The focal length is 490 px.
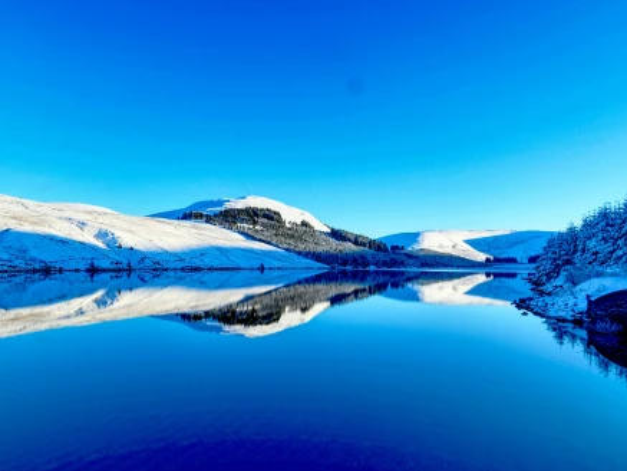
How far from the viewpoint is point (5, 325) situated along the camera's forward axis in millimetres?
29365

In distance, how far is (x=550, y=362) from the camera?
23.9m

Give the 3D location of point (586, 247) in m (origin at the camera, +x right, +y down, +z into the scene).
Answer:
(38.41, 2.07, 75.92)

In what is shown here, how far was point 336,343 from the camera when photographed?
27.3m

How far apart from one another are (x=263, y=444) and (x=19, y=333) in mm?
21389

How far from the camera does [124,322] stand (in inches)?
1310

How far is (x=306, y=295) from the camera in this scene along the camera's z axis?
6509cm

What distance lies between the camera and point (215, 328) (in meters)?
32.0

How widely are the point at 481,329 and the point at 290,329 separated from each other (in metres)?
12.9

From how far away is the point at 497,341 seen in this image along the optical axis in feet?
97.4

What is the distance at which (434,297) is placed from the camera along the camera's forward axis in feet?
203

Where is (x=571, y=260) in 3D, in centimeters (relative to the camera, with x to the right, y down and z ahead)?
(3869, 416, 8040)

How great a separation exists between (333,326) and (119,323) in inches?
583

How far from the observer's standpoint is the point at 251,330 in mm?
31377

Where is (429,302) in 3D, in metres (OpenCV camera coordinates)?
(12.35, 7.52, 55.78)
